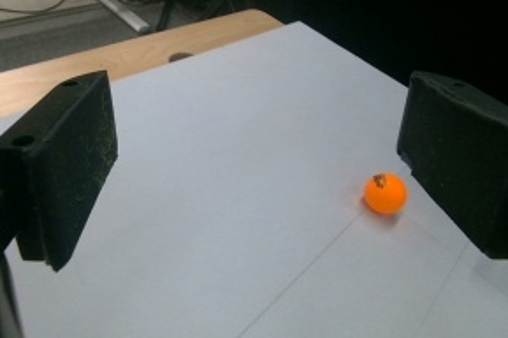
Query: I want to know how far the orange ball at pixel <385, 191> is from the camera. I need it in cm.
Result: About 36.5 centimetres.
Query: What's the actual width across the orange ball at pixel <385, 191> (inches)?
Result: About 1.5 inches.
